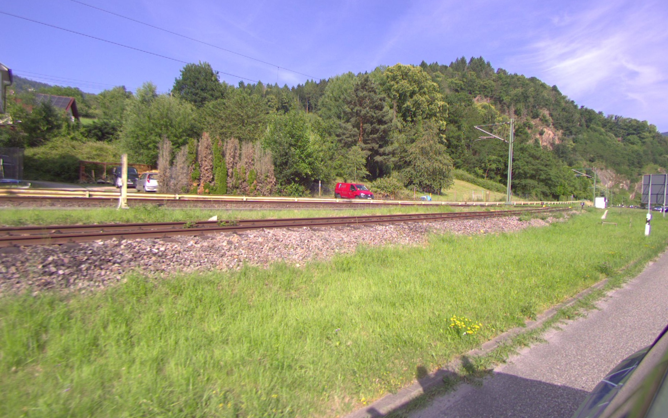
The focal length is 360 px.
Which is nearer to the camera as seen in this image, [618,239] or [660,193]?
[618,239]

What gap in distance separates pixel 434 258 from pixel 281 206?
996 centimetres

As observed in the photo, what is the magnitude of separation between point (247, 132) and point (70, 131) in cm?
1910

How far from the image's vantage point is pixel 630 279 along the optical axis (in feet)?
24.2

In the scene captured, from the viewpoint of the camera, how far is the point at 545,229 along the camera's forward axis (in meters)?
15.6

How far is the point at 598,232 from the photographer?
16.1m

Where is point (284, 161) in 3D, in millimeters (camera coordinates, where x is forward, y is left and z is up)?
(28162, 3918, 3646)

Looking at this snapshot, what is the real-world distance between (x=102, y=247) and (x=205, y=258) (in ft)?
4.78

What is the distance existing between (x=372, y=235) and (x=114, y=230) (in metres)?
5.65

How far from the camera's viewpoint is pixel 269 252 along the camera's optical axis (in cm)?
643

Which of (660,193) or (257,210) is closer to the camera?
(257,210)

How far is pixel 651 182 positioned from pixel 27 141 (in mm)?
66048

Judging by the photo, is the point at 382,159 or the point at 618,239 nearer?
the point at 618,239

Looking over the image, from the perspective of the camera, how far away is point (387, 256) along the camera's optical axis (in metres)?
7.67

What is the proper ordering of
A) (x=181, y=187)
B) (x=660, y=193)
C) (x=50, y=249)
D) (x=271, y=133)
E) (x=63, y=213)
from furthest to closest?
(x=660, y=193) > (x=271, y=133) > (x=181, y=187) > (x=63, y=213) > (x=50, y=249)

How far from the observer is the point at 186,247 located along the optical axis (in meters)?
5.90

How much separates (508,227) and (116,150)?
43.1 meters

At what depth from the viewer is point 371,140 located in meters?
56.5

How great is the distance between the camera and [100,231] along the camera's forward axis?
6.20 metres

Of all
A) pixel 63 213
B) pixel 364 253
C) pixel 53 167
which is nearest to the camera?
pixel 364 253

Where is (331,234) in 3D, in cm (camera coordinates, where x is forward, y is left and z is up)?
(818, 6, -56)

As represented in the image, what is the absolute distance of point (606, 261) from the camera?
757 centimetres

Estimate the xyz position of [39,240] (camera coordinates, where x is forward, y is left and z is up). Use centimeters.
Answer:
(522, 438, -45)
